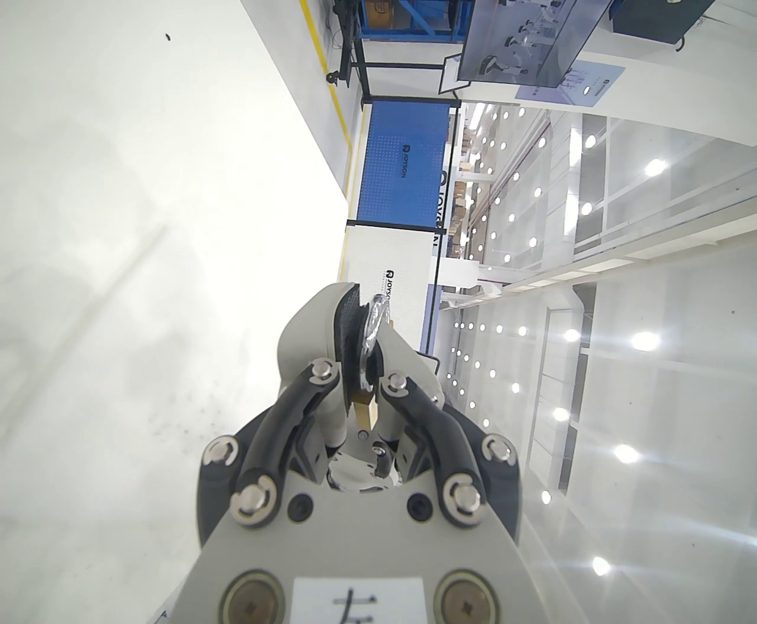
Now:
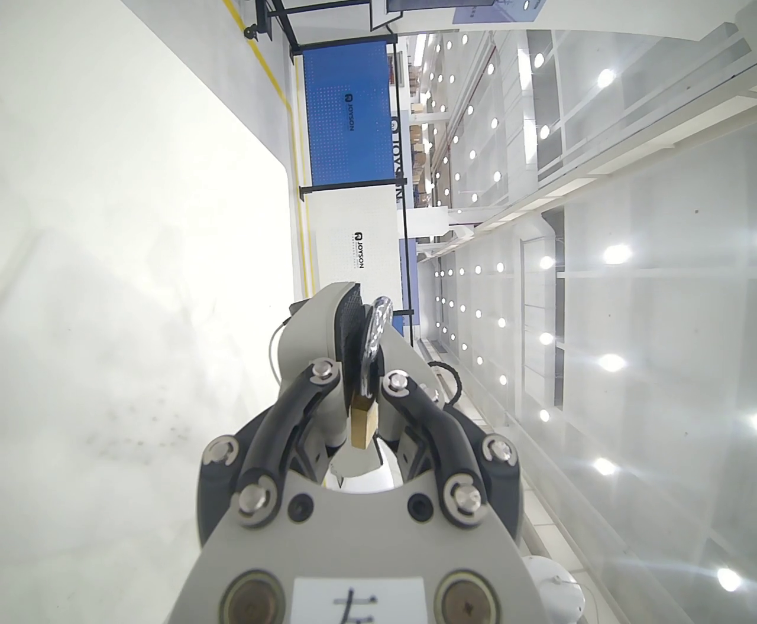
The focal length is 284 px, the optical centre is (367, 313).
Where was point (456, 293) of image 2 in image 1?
[473, 348]
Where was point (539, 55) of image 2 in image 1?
[591, 137]
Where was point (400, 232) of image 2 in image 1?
[430, 278]
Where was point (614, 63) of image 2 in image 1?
[665, 155]
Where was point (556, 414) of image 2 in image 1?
[559, 498]
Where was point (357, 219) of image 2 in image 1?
[391, 258]
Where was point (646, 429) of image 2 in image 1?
[651, 531]
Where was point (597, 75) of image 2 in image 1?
[646, 163]
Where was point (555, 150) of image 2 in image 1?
[595, 228]
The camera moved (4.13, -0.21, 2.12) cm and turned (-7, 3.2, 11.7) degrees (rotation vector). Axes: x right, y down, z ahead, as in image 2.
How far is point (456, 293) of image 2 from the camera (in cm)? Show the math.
Match in image 1: (473, 348)
Lens distortion: small
With the camera's turn undone = (473, 348) rotated by (7, -3.2, -11.7) degrees = (456, 293)
Parallax in x = 456 - 456 = 0 px, too small to triangulate
Estimated depth ~ 878.1 cm
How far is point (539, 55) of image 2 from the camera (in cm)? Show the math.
Match in image 1: (591, 137)
Lens distortion: too large to triangulate
Estimated depth ~ 485.5 cm
